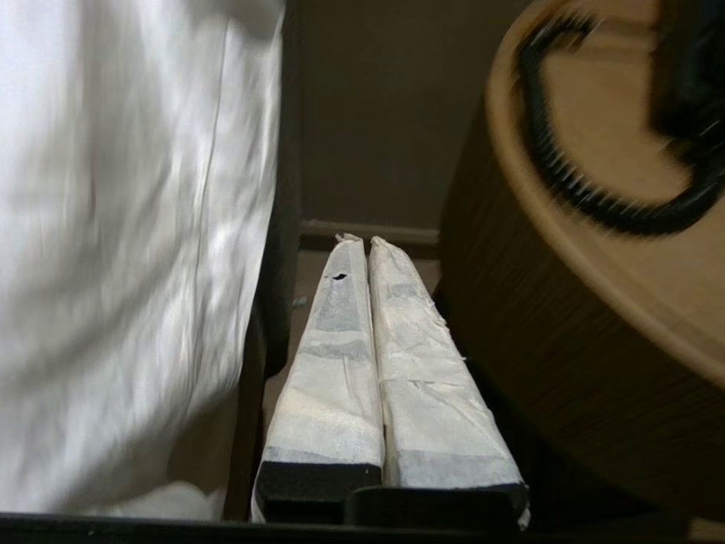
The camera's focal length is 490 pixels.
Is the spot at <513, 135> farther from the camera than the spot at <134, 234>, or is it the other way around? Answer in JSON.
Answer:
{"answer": "spot at <513, 135>"}
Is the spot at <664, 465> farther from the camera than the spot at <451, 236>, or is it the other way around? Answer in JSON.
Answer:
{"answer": "spot at <451, 236>"}
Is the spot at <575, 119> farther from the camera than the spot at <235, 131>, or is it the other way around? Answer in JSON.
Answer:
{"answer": "spot at <575, 119>"}
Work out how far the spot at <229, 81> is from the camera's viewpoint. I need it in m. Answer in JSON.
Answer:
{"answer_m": 0.248}
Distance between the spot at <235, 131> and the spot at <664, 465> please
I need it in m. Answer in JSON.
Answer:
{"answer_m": 0.303}
